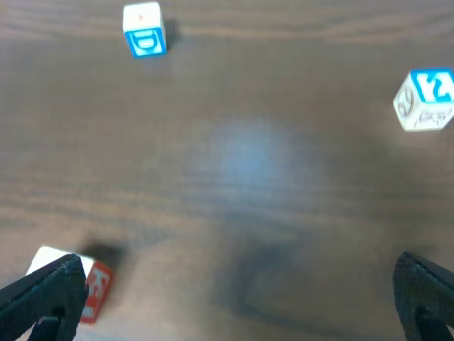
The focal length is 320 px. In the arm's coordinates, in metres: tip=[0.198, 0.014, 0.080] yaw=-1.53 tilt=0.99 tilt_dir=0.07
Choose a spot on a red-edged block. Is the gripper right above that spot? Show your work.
Red-edged block: pixel (100, 275)
Going straight down, the gripper lands at: (241, 316)
Offset right in the image ~ -0.076 m
Offset up in the image ~ 0.017 m
Image right, in the arm's axes = (cos(yaw), sin(yaw)) = (cos(-1.53), sin(-1.53)) = (0.041, -0.999)
Image up, in the arm's axes = (-sin(yaw), cos(yaw)) = (0.999, 0.041)
Move = offset right * image right + offset up * image up = -0.076 * (0.041, -0.999) + 0.017 * (0.999, 0.041) = (0.014, 0.077) m
Goal = tip + move = (0.198, 0.014) + (0.014, 0.077) = (0.212, 0.091) m
Length of the move = sqrt(0.014**2 + 0.077**2) = 0.078 m
Lined up (within 0.02 m)? 0.078 >= 0.02, so no
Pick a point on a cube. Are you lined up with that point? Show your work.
Cube: pixel (428, 101)
Going straight down, the gripper lands at: (241, 316)
Offset right in the image ~ 0.123 m
Offset up in the image ~ 0.124 m
Image right, in the arm's axes = (cos(yaw), sin(yaw)) = (cos(-1.53), sin(-1.53)) = (0.041, -0.999)
Image up, in the arm's axes = (-sin(yaw), cos(yaw)) = (0.999, 0.041)
Move = offset right * image right + offset up * image up = 0.123 * (0.041, -0.999) + 0.124 * (0.999, 0.041) = (0.129, -0.118) m
Goal = tip + move = (0.198, 0.014) + (0.129, -0.118) = (0.327, -0.104) m
Length of the move = sqrt(0.129**2 + (-0.118)**2) = 0.175 m
Lined up (within 0.02 m)? 0.175 >= 0.02, so no
